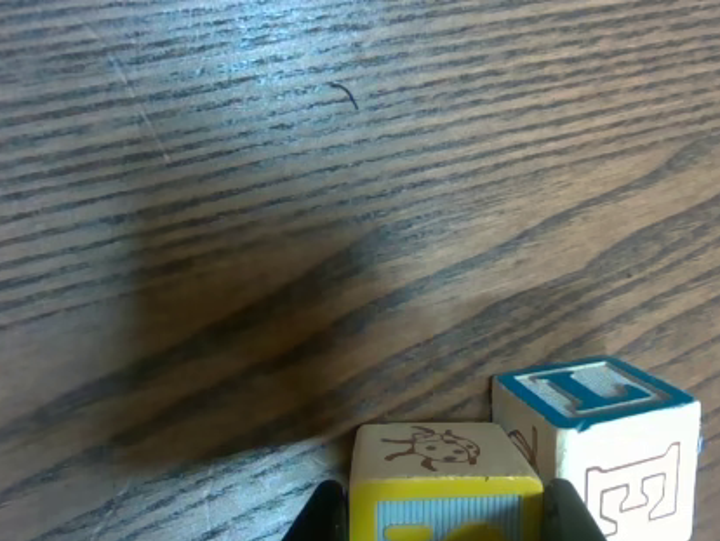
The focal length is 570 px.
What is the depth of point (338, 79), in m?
0.100
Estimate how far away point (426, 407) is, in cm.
12.0
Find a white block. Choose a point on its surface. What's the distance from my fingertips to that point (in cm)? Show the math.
Where the fingertips would meet: at (429, 514), depth ≈ 9.5 cm
White block: at (600, 425), depth ≈ 9.8 cm
Ahead = object depth - fingertip depth = 9.8 - 9.5 = 0.3 cm
Right of the fingertips ≈ 3.0 cm
Down from the fingertips ≈ -1.5 cm
Distance = √(ahead² + right² + down²) = √(0.3² + 3.0² + (-1.5)²) = 3.4 cm
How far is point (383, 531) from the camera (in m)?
0.080
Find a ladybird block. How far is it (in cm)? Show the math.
Location: (446, 486)
Edges: (352, 524), (540, 524)
Apparent size = 540 - 352 = 188 px
True size ≈ 2.8 cm
Distance = focal length · true size / apparent size = 570 · 2.8 / 188 = 8.5 cm
